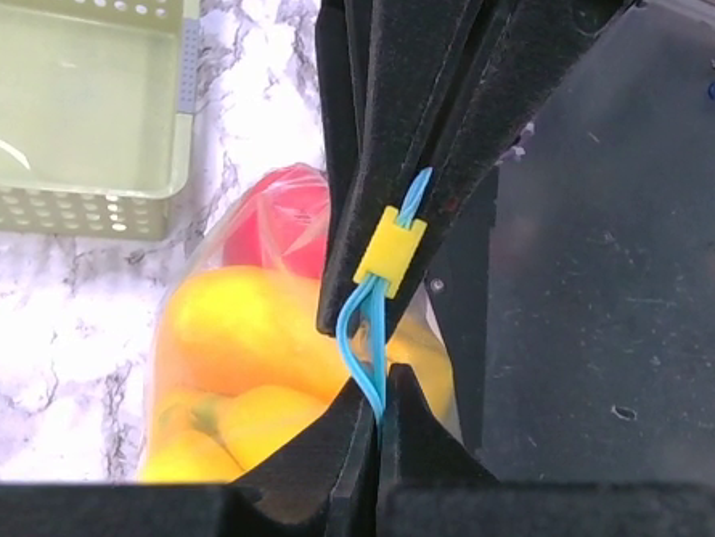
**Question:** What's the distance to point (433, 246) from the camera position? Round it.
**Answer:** 12 centimeters.

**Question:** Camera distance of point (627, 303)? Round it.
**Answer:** 57 centimeters.

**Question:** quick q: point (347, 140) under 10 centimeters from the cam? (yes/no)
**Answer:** No.

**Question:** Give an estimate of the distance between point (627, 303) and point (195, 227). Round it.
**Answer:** 39 centimeters.

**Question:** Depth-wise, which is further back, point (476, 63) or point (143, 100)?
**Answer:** Point (143, 100).

